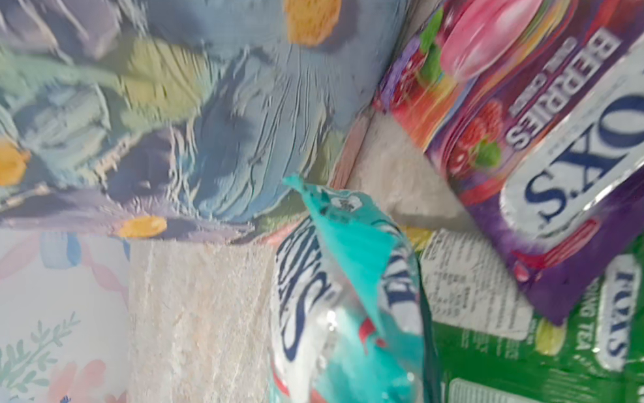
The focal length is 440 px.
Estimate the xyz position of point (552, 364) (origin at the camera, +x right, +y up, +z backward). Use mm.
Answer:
(95, -64, -175)

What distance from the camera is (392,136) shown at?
0.956ft

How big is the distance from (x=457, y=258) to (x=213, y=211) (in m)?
0.13

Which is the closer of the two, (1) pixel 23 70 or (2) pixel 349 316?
(2) pixel 349 316

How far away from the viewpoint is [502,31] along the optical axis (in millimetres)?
212

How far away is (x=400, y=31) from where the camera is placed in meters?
0.26

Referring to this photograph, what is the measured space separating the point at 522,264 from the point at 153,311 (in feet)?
1.51

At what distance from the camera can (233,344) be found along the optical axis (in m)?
0.40

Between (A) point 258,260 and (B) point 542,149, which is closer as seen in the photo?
(B) point 542,149

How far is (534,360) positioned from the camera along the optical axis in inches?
7.10

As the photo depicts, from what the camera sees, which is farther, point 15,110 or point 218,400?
point 218,400

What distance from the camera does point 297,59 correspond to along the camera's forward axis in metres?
0.20

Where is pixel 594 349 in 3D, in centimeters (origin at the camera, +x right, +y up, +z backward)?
(10.9, -5.6, -17.0)

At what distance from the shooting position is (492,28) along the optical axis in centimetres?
21.5

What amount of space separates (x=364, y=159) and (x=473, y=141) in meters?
0.10

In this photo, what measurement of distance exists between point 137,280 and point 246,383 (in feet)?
0.87

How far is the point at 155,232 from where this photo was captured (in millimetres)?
217

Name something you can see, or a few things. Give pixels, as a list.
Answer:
- teal packet (361, 330)
